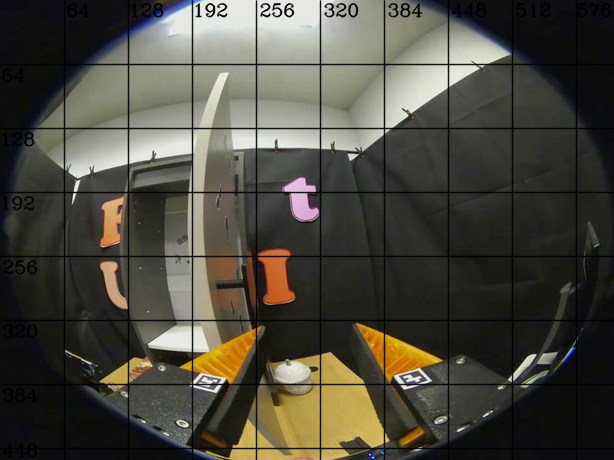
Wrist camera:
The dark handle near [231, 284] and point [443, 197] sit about 72.8 centimeters from each other.
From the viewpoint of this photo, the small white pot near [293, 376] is 41.8 centimeters away.
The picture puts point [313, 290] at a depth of 76.8 centimeters.
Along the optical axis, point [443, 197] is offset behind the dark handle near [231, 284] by 43.8 centimeters.
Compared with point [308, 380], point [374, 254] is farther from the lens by 43.6 centimeters.
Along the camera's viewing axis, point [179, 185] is 45.5 centimeters out.
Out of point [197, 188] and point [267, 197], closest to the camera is point [197, 188].
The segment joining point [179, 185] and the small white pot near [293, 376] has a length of 65.9 centimeters.
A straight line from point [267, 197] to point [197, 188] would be 66.1 centimeters long.
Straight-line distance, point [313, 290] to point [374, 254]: 32.6 centimeters.
